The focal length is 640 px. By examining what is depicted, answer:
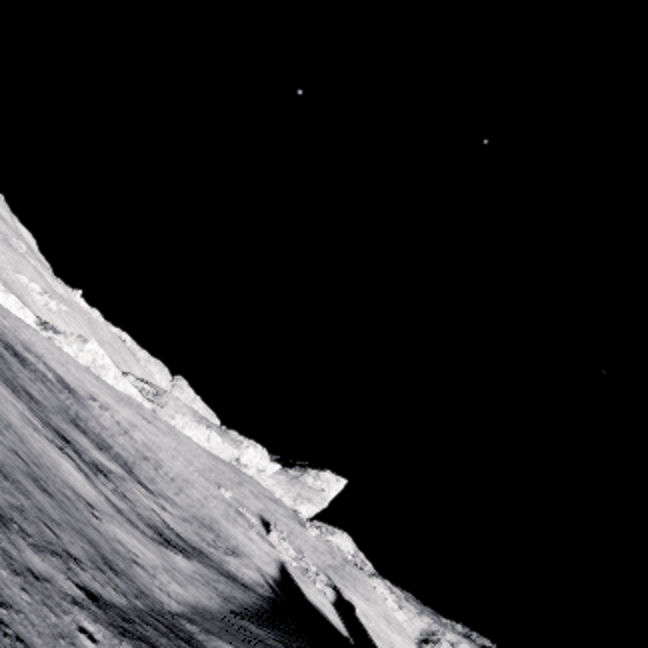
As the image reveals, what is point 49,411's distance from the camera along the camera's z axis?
22.6m

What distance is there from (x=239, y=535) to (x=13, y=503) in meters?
23.3

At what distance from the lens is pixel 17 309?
34578mm

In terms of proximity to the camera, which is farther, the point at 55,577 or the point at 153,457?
the point at 153,457

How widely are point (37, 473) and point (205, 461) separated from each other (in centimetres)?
2692

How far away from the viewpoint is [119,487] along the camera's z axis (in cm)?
2215

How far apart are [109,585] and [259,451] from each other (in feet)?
124

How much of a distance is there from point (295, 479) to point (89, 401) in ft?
93.7

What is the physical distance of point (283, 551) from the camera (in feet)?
120

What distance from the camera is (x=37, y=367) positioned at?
26.7 m

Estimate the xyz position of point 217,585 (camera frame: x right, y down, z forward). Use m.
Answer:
(-3.68, 8.79, 20.67)

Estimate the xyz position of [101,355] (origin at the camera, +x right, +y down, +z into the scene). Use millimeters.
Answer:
(-13895, 2031, 37852)

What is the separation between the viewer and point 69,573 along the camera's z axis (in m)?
10.6

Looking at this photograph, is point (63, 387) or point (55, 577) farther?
point (63, 387)

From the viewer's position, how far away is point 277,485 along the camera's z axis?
5277 cm

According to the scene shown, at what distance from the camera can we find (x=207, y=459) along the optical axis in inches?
1630

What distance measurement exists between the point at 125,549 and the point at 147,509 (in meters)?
7.90

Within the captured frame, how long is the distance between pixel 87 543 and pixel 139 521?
7638mm

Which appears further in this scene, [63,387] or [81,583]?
[63,387]

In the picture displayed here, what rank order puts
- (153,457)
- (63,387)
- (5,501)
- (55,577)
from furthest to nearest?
(153,457) > (63,387) > (5,501) > (55,577)

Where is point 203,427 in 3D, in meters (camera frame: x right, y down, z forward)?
(-8.92, 7.54, 44.78)

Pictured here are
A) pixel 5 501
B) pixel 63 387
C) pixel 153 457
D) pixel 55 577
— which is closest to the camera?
pixel 55 577

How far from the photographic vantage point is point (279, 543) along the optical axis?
121 feet
